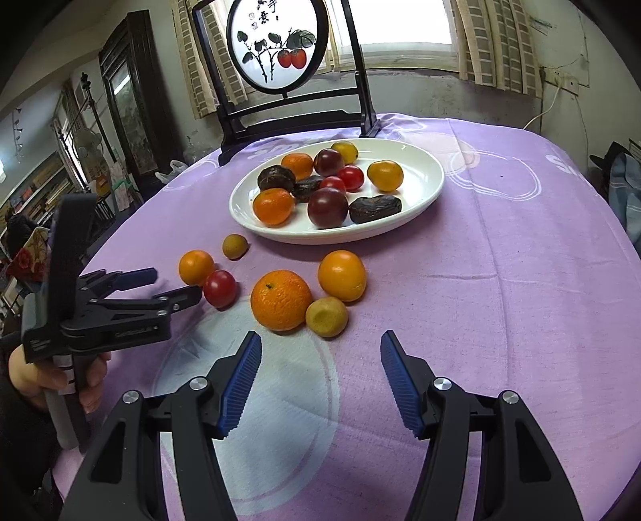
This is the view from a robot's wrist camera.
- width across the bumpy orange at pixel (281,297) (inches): 1.6
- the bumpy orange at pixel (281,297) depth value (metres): 0.159
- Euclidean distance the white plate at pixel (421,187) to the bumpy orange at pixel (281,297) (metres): 0.203
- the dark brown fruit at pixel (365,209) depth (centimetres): 20.3
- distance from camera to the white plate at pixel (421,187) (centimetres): 25.3
